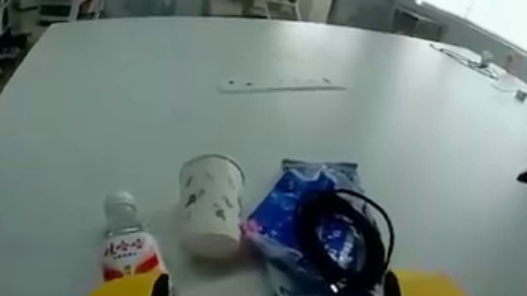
Suppose the picture is shown in a mirror. Does the bottle at (131, 251) then appear on the right?

Yes.

Would the lens need a longer focus distance for the bottle at (131, 251) than for the flat white strip?

No.

Project the centers of the bottle at (131, 251) and the paper cup onto the image's horizontal axis. Which end of the resulting interval, right or left, comes from the bottle at (131, 251)?

Left.

